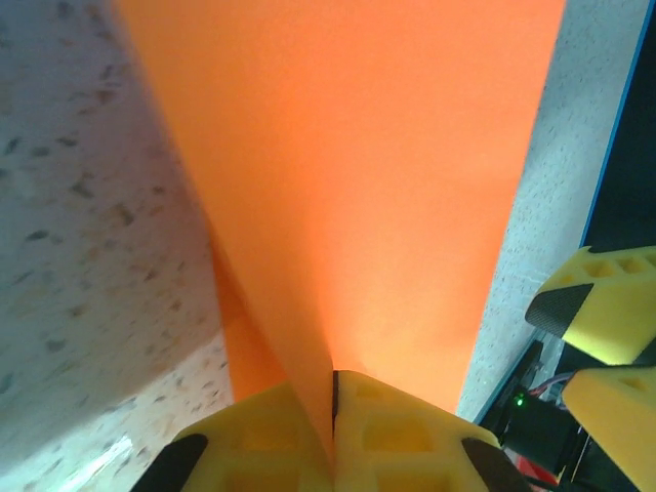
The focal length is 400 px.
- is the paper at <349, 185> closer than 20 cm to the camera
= yes
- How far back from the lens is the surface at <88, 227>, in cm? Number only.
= 7.2
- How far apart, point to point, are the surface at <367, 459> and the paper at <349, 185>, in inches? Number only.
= 2.5
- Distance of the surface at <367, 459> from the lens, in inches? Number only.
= 2.2
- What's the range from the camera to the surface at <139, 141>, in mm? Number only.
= 74
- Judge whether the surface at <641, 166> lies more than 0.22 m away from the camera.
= yes
